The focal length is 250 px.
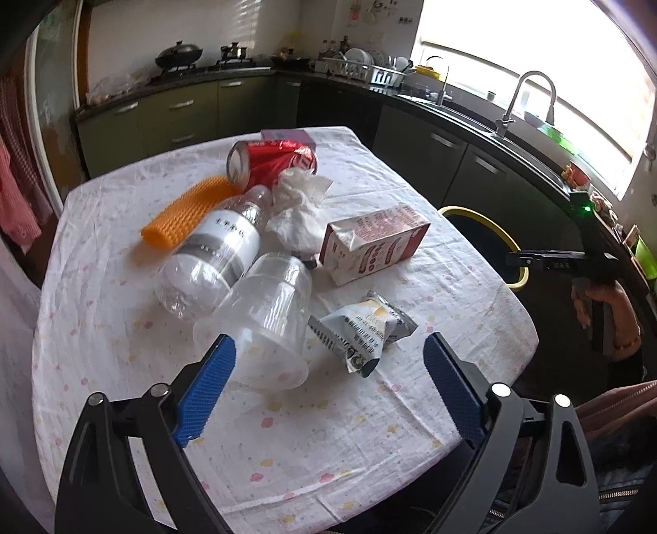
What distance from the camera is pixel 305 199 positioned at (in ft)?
0.834

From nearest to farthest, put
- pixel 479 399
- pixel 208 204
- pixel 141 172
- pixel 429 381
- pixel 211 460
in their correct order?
pixel 479 399 < pixel 211 460 < pixel 429 381 < pixel 208 204 < pixel 141 172

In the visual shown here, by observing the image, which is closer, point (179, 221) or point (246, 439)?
point (246, 439)

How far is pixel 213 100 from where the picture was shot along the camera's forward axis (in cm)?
114.3

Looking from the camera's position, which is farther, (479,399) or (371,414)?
(371,414)

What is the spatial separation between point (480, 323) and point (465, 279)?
0.065 meters

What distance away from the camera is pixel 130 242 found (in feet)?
0.791

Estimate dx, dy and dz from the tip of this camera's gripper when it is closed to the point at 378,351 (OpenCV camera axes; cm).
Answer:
(3.6, 2.1, 3.6)

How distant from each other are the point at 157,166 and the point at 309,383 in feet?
1.379

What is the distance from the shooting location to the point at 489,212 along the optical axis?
0.732 metres

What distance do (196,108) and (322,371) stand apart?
62.30 inches

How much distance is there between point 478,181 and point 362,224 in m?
0.740

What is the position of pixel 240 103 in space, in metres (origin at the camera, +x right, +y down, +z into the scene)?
(-0.537, -1.047, 1.263)

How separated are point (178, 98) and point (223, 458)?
160.3cm

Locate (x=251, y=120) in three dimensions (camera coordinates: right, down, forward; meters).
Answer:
(-0.485, -0.986, 1.390)

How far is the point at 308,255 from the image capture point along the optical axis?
9.72 inches

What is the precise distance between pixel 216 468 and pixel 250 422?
0.046 m

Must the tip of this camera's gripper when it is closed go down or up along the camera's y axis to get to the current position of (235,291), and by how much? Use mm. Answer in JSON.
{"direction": "up", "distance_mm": 21}

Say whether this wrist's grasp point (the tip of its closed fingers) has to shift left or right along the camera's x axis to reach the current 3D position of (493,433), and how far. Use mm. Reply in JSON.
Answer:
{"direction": "right", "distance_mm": 46}

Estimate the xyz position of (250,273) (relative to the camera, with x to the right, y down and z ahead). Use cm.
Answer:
(-5.5, 0.2, 17.8)

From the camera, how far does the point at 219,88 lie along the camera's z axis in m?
1.111

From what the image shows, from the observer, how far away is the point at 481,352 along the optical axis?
0.711 feet

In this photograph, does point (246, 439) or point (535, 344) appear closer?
point (246, 439)

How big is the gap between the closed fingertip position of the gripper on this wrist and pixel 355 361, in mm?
48

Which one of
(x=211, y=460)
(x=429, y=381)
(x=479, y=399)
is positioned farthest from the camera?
(x=429, y=381)

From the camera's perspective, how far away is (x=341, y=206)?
1.115ft

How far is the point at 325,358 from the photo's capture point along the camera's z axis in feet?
0.645
